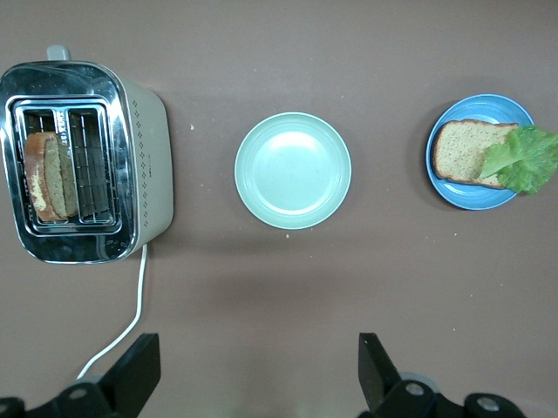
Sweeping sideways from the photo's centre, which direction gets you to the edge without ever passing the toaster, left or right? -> right
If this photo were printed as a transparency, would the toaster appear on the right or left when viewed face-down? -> right
